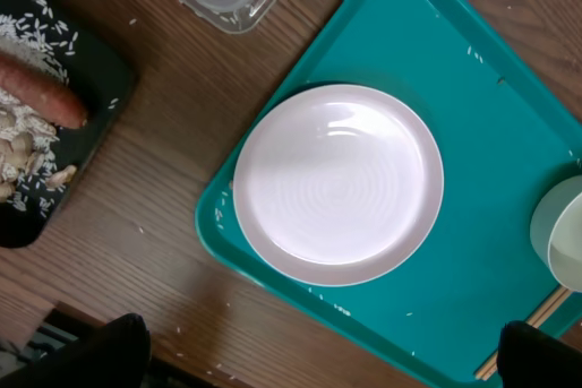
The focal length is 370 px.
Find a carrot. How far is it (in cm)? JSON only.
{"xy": [33, 86], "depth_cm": 25.9}
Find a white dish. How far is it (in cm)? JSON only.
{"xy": [340, 175], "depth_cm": 33.7}
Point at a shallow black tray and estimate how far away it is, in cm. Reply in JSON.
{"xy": [10, 227], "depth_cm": 31.3}
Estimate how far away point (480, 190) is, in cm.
36.1
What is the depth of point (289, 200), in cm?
33.9
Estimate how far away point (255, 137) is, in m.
0.31
